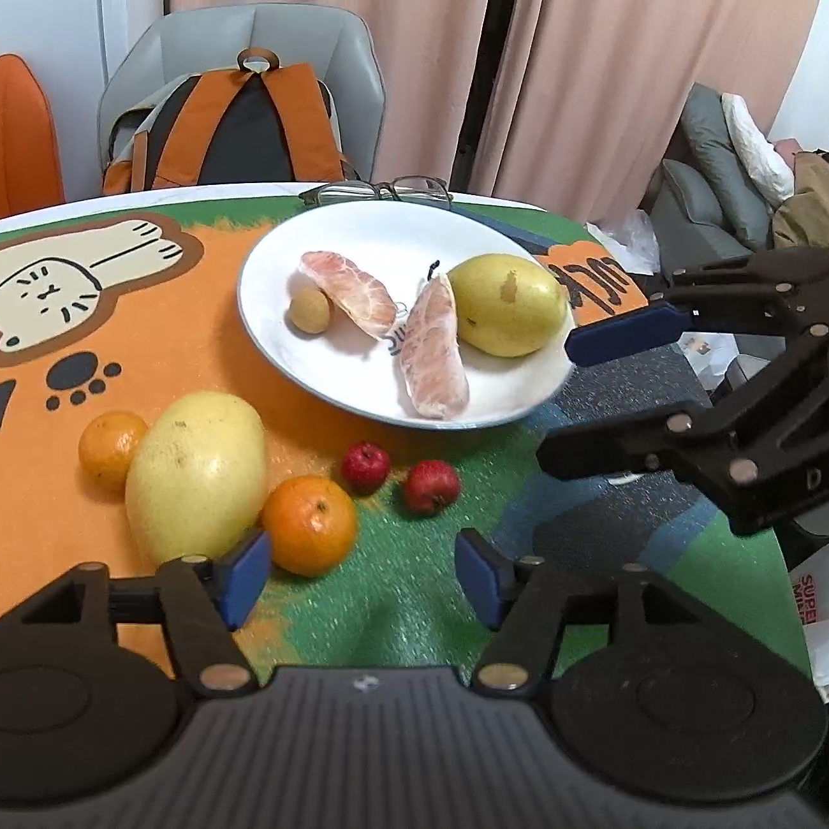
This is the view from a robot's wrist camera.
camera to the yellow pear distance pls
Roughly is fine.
24 centimetres, roughly.
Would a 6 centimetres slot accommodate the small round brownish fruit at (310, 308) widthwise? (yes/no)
Yes
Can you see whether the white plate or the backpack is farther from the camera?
The backpack sits farther back.
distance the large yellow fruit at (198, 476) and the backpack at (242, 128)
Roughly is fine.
approx 58 centimetres
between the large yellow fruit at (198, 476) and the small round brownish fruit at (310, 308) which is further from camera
That's the small round brownish fruit.
